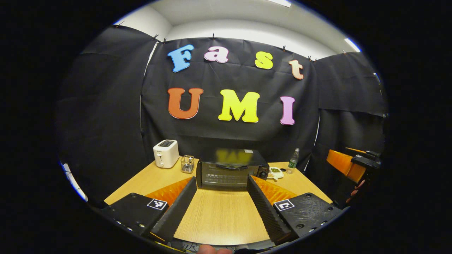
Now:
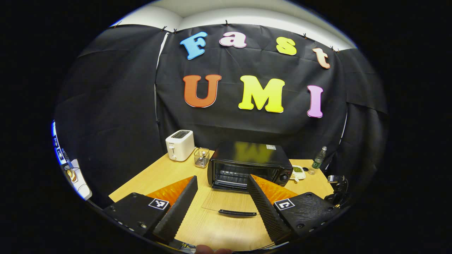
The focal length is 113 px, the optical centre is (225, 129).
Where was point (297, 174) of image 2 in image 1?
[276, 174]
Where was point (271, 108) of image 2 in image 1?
[247, 118]
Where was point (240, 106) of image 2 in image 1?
[219, 117]
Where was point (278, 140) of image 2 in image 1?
[255, 146]
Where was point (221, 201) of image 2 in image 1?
[211, 202]
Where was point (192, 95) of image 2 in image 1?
[176, 107]
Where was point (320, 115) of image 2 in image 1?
[292, 122]
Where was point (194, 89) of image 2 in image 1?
[178, 101]
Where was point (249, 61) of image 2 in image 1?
[229, 75]
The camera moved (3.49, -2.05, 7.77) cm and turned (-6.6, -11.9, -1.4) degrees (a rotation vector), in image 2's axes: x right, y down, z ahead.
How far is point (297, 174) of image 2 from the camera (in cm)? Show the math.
In image 1: (276, 174)
Lens distortion: too large to triangulate
Estimated depth ≈ 45.9 cm
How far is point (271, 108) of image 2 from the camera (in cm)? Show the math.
In image 1: (247, 118)
Lens distortion: too large to triangulate
Estimated depth ≈ 72.6 cm
